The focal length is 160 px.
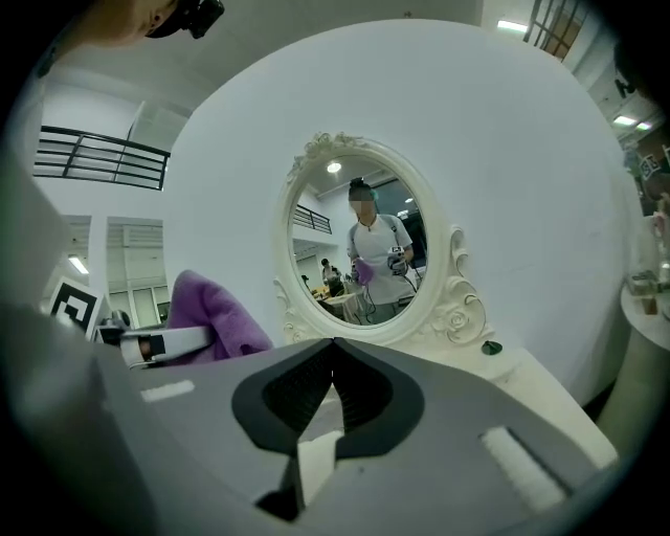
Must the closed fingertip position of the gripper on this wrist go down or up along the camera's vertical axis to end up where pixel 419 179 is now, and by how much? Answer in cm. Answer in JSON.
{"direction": "up", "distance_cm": 27.4}

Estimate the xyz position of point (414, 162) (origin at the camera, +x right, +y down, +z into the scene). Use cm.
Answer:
(22.4, -28.5, 37.9)

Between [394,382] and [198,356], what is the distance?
0.21 meters

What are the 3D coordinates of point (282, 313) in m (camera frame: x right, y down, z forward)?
(-0.201, 0.192, 0.566)

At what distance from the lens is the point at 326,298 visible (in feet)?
1.77

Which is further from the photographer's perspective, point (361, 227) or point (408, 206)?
point (361, 227)

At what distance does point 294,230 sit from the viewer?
57.2 centimetres

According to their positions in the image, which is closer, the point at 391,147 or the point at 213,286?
the point at 213,286

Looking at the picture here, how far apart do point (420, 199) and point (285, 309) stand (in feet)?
1.85

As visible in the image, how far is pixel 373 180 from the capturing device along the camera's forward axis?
0.46 metres

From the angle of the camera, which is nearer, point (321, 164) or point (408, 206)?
point (408, 206)

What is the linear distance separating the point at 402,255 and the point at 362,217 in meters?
0.17

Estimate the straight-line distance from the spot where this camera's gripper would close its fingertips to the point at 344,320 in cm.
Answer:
43.7

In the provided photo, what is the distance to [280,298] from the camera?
561 millimetres

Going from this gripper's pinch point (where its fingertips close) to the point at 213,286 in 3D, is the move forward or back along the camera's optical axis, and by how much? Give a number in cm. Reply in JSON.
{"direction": "forward", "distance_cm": 5.6}

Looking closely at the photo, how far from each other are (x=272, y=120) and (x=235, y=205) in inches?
17.25

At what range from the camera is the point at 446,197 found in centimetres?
36.1

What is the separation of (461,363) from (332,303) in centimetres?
42.1

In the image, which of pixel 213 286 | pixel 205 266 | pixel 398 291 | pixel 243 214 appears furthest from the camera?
pixel 205 266

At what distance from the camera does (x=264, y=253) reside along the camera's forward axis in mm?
577

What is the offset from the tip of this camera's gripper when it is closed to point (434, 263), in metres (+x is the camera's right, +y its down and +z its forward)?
(0.267, -0.052, 0.266)

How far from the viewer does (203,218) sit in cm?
74.6

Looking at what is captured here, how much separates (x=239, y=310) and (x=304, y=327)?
40.7cm

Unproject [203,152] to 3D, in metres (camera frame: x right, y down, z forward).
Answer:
(-0.948, -0.798, 0.800)

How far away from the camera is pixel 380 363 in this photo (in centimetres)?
7.0

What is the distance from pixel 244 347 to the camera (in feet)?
0.48

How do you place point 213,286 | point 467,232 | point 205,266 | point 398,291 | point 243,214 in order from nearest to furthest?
point 213,286, point 467,232, point 398,291, point 243,214, point 205,266
